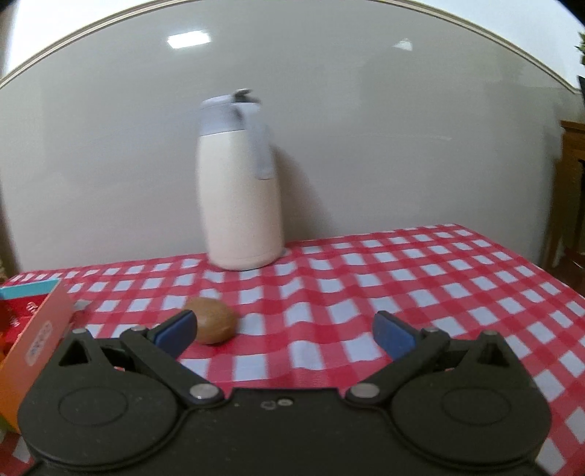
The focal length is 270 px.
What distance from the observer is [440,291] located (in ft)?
1.006

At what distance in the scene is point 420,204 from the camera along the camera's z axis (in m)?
0.545

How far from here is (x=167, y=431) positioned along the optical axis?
4.1 cm

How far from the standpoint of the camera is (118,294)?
35.7 centimetres

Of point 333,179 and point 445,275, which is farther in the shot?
point 333,179

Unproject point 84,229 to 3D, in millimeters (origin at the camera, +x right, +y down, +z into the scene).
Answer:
(-443, -42, 480)

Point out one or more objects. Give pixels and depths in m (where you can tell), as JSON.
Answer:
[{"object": "box", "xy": [40, 330]}, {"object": "red checked tablecloth", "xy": [421, 278], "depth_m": 0.343}, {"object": "cream jug", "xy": [240, 194], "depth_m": 0.366}, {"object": "larger brown fruit", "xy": [214, 319], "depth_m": 0.248}]

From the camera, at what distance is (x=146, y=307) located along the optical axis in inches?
12.85

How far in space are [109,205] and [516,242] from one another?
1095 millimetres

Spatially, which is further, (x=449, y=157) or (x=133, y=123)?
(x=449, y=157)

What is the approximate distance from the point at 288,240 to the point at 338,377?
14.03 inches

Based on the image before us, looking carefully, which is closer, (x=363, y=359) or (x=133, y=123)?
(x=363, y=359)

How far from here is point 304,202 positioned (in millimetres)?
518

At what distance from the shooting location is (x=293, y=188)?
506 millimetres

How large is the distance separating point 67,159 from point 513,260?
2.925 ft

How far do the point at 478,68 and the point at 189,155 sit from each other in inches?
28.27

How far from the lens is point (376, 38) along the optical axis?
1.350ft

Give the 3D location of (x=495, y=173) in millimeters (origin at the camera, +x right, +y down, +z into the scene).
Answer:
(552, -198, 539)
